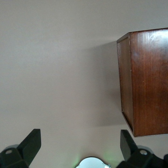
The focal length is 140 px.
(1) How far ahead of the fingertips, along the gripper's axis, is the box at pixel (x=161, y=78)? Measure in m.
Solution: 0.262
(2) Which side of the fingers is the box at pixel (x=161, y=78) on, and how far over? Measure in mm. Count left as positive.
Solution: -237
